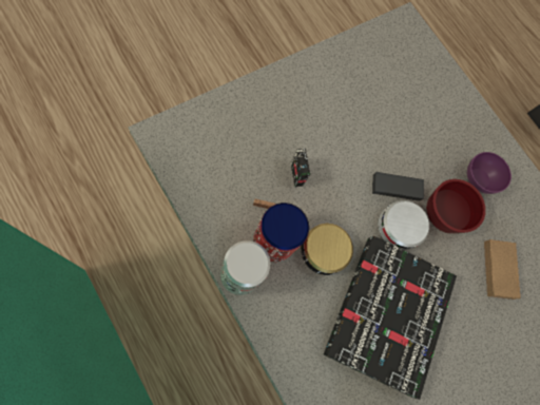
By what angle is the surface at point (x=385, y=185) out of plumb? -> 90°.
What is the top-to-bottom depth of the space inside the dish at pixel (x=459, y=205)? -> 3 cm.
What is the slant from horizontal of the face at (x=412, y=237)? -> 1°.
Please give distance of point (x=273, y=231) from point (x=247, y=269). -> 7 cm.
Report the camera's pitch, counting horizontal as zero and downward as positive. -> 71°.
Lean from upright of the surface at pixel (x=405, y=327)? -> 90°.
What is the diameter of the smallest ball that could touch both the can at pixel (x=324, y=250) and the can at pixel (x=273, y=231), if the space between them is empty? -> 1 cm.
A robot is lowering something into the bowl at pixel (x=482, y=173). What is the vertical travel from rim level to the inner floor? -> 4 cm.
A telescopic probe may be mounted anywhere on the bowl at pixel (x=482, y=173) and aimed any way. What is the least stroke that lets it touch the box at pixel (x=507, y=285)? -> 9 cm.
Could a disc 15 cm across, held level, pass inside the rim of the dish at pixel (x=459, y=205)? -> No.
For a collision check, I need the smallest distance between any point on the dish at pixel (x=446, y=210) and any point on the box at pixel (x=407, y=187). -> 1 cm.
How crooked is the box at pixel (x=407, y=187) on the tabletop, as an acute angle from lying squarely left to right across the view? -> 6°.
